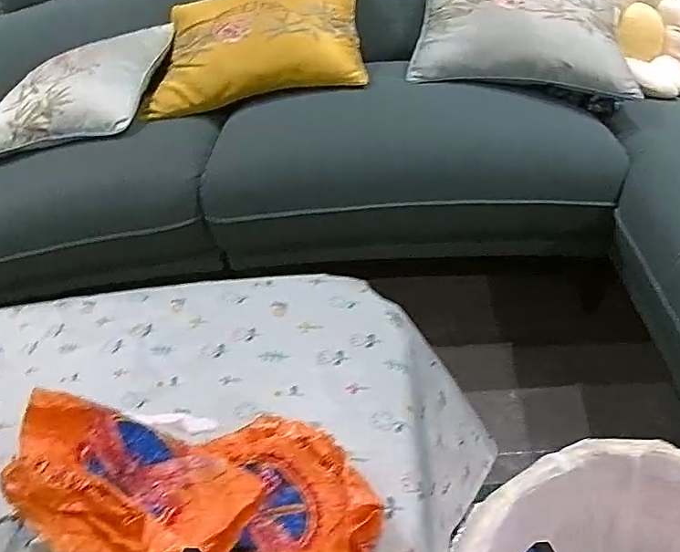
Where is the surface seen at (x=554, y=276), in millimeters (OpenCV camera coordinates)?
(476, -15, 1211)

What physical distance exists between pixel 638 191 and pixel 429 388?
0.580 m

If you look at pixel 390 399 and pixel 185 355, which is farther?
pixel 185 355

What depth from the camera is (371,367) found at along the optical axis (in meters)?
0.421

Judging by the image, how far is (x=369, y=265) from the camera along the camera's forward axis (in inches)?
48.52

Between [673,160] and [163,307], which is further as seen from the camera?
[673,160]

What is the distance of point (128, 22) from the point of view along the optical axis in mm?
1265

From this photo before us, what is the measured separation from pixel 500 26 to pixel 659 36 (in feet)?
1.678

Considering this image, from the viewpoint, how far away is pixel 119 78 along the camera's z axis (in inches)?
41.23

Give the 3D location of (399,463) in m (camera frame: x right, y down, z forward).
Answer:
(0.038, 0.120, 0.347)

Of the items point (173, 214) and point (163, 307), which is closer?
point (163, 307)

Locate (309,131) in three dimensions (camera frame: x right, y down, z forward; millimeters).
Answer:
(-50, -242, 921)

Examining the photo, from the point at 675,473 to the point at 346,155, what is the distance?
2.274ft

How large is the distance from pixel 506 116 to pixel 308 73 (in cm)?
36.1

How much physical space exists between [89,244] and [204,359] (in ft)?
1.902

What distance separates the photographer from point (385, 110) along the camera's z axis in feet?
3.102

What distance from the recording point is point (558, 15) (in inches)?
38.83

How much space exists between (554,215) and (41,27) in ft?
4.420

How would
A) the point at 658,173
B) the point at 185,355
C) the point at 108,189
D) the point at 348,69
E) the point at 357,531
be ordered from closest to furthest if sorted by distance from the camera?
the point at 357,531, the point at 185,355, the point at 658,173, the point at 108,189, the point at 348,69

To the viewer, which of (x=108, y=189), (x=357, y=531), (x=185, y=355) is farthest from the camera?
(x=108, y=189)

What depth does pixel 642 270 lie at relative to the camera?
76.3 centimetres

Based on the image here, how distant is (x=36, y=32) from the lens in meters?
1.281

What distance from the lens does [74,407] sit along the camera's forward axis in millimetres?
293
